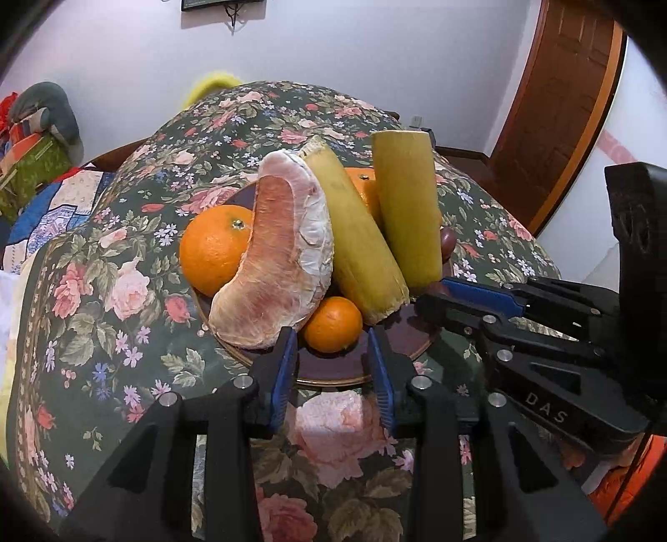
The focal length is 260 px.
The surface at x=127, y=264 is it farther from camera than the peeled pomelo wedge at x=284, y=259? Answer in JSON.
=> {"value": true}
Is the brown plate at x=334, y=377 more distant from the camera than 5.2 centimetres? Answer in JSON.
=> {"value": true}
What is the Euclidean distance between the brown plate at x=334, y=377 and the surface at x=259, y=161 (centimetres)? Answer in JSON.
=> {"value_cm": 29.8}
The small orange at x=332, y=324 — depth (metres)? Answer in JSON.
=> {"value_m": 0.129}
